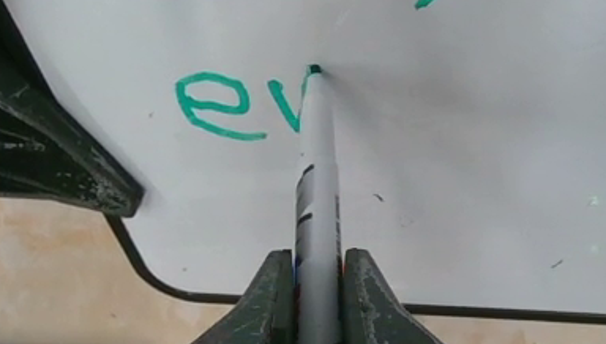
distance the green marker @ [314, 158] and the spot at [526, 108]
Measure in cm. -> about 6.2 cm
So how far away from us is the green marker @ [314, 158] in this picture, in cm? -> about 15.7 cm
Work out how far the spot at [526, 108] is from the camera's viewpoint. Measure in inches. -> about 7.0 in
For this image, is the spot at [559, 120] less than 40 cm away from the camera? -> yes
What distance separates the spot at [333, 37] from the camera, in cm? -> about 17.5 cm
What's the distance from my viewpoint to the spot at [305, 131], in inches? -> about 6.5 in
